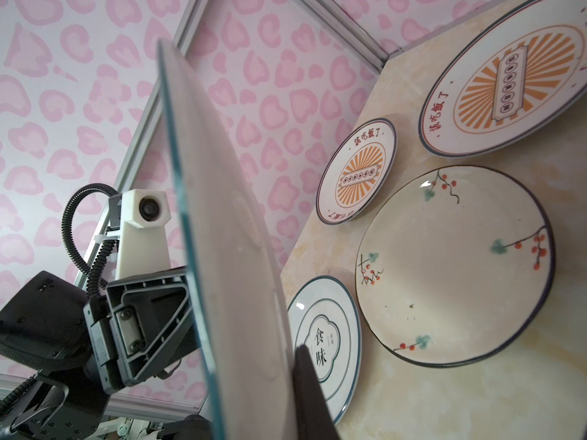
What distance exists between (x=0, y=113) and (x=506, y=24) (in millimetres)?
820

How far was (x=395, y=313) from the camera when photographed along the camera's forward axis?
11.28 inches

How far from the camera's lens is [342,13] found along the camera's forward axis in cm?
54.4

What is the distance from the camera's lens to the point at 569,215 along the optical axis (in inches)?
8.05

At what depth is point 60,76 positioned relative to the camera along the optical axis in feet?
1.475

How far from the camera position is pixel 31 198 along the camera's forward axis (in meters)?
0.478

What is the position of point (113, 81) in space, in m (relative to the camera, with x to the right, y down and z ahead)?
(-0.366, -0.262, 0.477)

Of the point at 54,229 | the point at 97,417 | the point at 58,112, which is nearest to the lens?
the point at 97,417

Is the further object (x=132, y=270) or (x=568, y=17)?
(x=568, y=17)

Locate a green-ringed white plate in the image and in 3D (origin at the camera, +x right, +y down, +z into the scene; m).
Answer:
[325, 343], at (0.047, 0.171, 0.367)

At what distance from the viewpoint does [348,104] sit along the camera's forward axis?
2.094ft

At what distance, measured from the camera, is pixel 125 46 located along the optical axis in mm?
470

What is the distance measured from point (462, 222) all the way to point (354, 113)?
462 millimetres

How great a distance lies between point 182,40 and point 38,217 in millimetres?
460

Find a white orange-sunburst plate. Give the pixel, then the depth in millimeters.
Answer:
[357, 171], 472 millimeters

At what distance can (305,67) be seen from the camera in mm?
584

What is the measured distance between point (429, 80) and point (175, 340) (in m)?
0.484

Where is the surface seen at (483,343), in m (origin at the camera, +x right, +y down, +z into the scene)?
(0.151, 0.092, 0.204)
